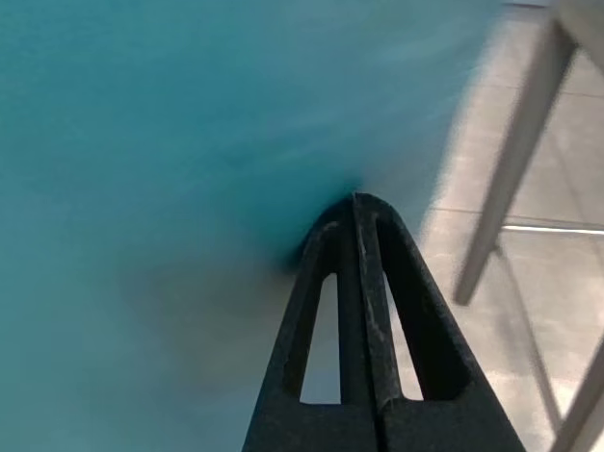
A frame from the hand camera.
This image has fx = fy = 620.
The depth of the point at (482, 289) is 1176 mm.
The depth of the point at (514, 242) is 1289 mm.
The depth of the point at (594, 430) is 676 mm.
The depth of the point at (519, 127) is 901 mm.
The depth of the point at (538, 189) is 1444 mm.
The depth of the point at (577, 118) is 1714 mm.
